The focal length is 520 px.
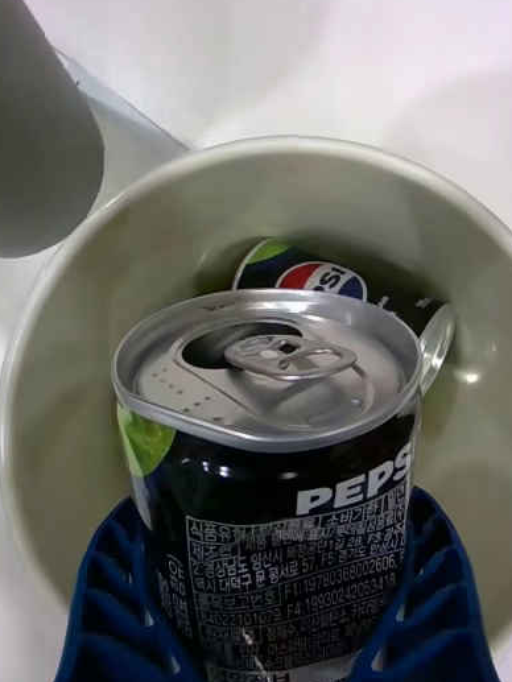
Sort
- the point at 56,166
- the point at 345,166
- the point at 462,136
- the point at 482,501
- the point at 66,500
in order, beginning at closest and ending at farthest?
the point at 345,166, the point at 66,500, the point at 482,501, the point at 56,166, the point at 462,136

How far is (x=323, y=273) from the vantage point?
253mm

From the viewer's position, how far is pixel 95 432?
9.29 inches

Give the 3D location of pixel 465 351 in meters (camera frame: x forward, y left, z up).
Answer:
(0.259, -0.106, -0.005)

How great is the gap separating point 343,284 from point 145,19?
0.318 m

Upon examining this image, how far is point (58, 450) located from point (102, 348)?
4.9 centimetres

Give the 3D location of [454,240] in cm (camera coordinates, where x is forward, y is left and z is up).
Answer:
(20.6, -8.0, 4.1)

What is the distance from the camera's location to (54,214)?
36.9 centimetres

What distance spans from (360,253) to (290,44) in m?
0.245

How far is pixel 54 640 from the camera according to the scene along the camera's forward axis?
41.1 centimetres

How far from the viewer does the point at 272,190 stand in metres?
0.220

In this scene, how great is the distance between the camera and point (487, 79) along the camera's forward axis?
398mm

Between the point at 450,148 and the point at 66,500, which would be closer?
the point at 66,500

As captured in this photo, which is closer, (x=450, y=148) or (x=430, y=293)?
(x=430, y=293)

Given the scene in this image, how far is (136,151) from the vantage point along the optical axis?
413mm

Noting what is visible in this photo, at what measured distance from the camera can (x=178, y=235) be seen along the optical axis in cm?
23.3

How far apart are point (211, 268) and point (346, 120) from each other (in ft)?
0.695

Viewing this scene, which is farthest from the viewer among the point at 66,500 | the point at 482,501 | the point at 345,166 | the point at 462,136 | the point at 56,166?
the point at 462,136

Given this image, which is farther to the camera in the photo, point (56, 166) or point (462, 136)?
point (462, 136)

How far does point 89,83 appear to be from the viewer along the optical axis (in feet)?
1.364

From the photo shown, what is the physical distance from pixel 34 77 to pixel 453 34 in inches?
12.76

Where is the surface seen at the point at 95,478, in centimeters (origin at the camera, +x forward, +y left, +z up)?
(23.0, 7.0, -6.0)

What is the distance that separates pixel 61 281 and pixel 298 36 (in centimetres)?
33.0
